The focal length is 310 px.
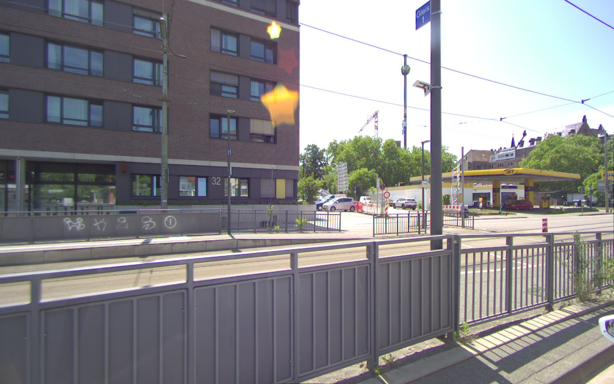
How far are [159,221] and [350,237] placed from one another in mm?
7173

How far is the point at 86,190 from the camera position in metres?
19.9

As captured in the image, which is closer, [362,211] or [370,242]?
[370,242]

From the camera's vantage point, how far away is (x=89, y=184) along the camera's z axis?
2001 centimetres

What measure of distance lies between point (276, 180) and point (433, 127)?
21284 mm

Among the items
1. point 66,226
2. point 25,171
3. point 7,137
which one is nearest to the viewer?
point 66,226

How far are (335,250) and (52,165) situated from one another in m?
19.2

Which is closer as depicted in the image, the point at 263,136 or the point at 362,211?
the point at 263,136

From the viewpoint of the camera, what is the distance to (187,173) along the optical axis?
69.4 feet

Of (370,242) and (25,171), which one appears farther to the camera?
(25,171)

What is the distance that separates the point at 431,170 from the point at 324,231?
10.6 metres

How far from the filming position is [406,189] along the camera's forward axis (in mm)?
49269

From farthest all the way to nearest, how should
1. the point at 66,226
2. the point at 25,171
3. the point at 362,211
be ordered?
1. the point at 362,211
2. the point at 25,171
3. the point at 66,226

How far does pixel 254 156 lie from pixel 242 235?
13.1 metres

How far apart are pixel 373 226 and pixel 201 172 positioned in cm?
1211

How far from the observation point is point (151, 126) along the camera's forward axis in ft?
66.0

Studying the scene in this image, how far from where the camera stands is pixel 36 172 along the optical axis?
1984cm

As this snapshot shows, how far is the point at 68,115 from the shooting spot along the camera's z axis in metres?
18.1

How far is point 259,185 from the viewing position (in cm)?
2342

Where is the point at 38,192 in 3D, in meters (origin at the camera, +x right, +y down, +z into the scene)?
(-16.20, -0.08, 18.85)

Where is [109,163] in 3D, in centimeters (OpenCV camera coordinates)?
(-1303, -194, 2055)

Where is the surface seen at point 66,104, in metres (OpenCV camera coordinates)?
(-14.08, -5.02, 18.27)

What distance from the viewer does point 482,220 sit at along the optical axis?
68.7ft
